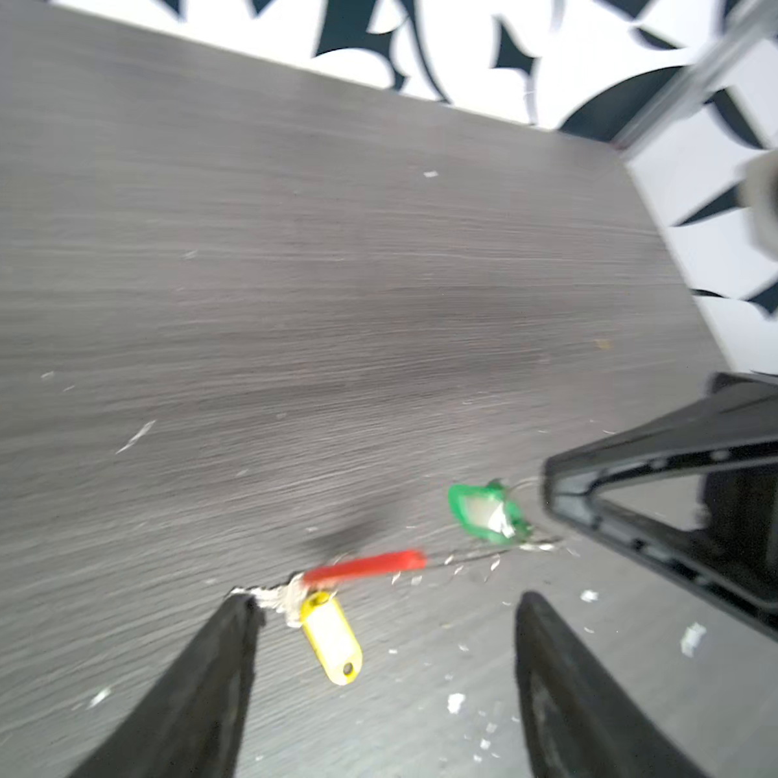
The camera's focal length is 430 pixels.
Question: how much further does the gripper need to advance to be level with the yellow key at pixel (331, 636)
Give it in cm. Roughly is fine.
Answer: 9 centimetres

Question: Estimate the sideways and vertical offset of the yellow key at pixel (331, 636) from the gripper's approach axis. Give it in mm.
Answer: 25 millimetres to the left, then 134 millimetres down

